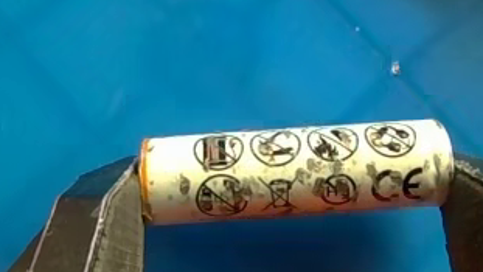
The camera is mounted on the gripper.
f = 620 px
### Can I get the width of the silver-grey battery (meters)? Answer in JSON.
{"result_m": 0.014}

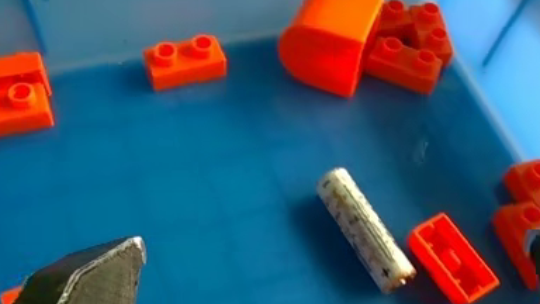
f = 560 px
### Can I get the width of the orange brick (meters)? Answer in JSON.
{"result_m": 0.017}

